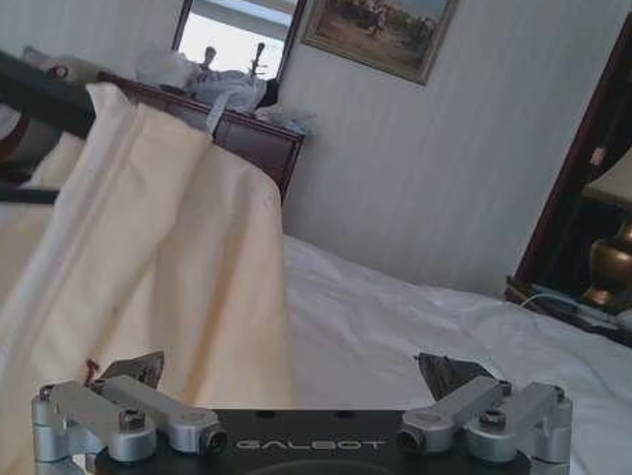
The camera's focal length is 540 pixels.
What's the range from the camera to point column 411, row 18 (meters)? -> Roughly 3.28 metres.
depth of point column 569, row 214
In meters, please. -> Roughly 3.40 metres.
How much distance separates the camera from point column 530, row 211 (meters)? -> Roughly 3.54 metres.
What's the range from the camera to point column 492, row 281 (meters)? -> Roughly 3.62 metres.
